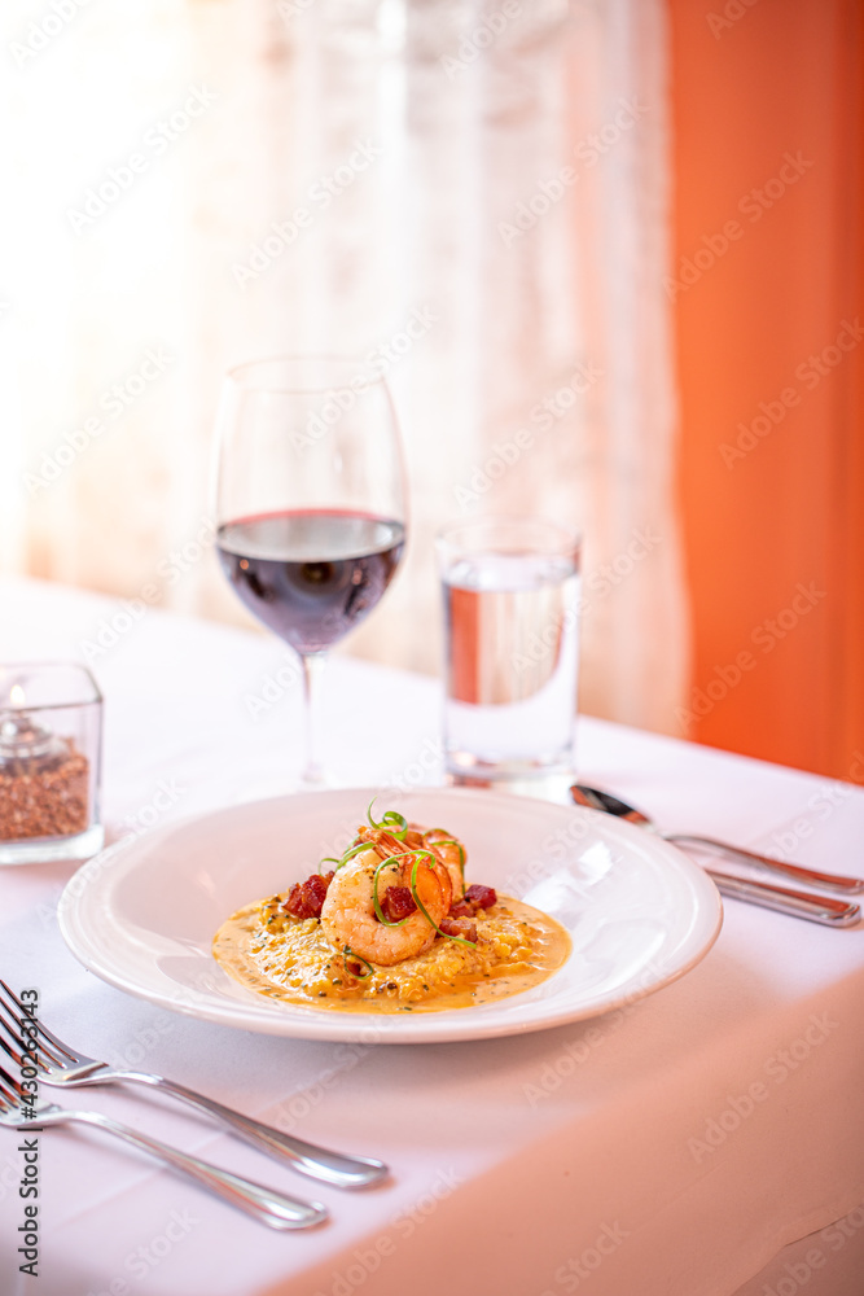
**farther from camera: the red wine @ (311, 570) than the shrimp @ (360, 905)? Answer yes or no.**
yes

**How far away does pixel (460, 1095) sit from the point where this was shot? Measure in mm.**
786 mm

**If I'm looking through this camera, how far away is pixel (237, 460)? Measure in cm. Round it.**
106 cm

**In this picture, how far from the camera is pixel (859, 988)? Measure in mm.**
884 mm

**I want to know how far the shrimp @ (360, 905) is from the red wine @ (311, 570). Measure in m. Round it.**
0.26 m

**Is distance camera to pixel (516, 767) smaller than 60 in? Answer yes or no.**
yes

